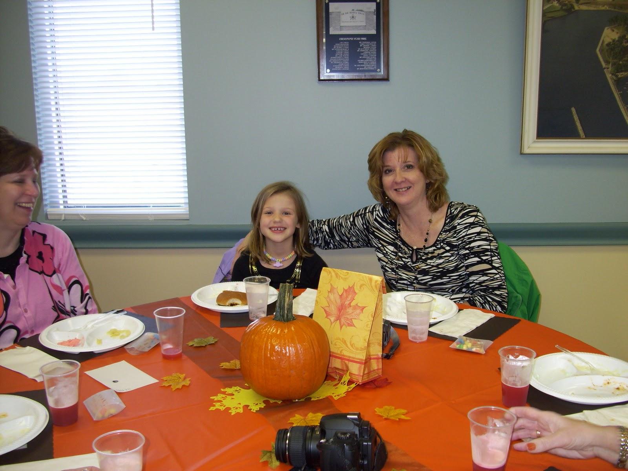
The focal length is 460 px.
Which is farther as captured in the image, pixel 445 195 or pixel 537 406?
pixel 445 195

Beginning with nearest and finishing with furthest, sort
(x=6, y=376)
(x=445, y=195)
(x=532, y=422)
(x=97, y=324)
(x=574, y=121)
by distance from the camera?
(x=532, y=422) → (x=6, y=376) → (x=97, y=324) → (x=445, y=195) → (x=574, y=121)

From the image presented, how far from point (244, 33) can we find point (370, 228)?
4.48ft

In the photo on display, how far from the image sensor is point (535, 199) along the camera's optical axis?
275 cm

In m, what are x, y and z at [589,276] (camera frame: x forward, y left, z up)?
(2.82, -1.70, -0.25)

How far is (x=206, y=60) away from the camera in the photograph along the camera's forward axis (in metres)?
2.69

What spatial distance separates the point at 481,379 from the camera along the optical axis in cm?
115

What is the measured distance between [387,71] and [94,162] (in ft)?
6.24

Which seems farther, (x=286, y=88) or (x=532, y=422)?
(x=286, y=88)

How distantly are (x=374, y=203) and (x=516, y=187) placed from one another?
0.85 meters

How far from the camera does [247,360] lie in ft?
3.45

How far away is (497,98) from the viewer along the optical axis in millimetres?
2678

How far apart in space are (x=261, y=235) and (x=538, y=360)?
4.99 feet

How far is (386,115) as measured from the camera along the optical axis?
271 centimetres

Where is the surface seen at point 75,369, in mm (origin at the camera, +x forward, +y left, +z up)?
(991, 517, -291)

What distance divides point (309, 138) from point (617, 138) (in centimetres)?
179

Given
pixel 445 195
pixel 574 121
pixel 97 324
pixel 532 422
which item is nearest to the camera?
pixel 532 422

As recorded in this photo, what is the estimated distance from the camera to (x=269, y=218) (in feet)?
7.55

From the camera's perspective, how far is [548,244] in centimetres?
276

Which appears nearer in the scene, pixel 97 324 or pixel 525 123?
pixel 97 324

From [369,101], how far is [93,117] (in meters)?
1.71

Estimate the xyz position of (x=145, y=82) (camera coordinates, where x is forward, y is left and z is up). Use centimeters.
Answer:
(280, 103, 94)

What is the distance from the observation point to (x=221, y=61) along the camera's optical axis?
106 inches
